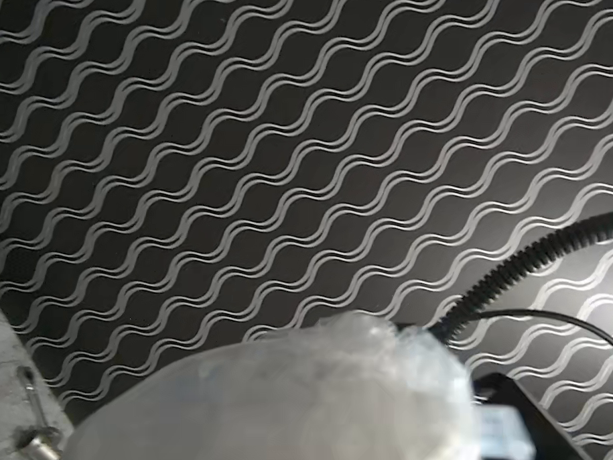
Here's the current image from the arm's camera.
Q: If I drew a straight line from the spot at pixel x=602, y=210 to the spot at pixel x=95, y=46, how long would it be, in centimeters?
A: 65.2 cm
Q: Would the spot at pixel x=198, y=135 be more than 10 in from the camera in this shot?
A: Yes
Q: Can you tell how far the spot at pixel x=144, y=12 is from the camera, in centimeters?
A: 54.7 cm
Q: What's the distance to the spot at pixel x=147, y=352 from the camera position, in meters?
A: 0.571 m
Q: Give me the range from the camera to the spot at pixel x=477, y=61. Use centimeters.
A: 56.9 cm
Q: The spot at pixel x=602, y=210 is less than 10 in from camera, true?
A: No
